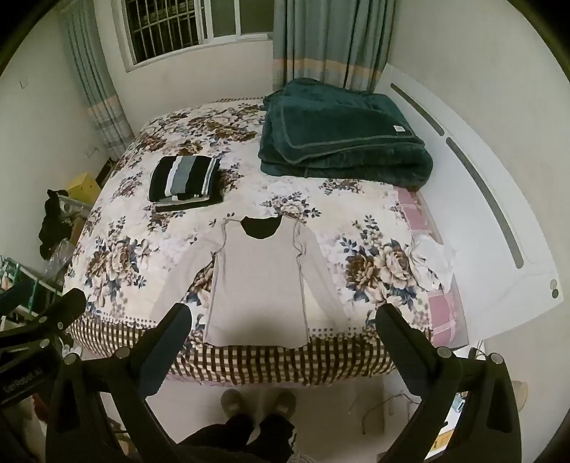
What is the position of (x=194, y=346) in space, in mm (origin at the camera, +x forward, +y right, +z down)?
(627, -294, 342)

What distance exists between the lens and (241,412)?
0.837 meters

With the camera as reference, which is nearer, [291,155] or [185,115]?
[291,155]

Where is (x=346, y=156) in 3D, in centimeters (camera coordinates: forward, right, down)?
(89.0, 28.1, -38.3)

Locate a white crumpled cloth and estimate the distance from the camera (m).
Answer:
[433,260], 0.752 m

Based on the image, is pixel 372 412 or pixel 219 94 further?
pixel 219 94

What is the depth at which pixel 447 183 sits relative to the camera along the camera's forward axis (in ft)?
2.715

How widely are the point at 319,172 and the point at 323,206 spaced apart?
178 millimetres

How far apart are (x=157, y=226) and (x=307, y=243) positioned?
2.128ft

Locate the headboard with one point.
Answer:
(499, 214)

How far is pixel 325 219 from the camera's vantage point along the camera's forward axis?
0.895 m

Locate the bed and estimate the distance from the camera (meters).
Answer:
(185, 182), 0.810 meters

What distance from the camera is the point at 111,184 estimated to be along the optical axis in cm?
103.8

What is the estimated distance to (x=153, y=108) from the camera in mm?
1558

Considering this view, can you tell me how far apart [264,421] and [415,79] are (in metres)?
2.090

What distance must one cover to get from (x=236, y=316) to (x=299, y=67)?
1.770 m

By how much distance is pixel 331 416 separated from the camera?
860 millimetres

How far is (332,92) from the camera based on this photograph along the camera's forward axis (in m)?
1.147

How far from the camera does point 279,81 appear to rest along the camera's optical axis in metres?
1.408
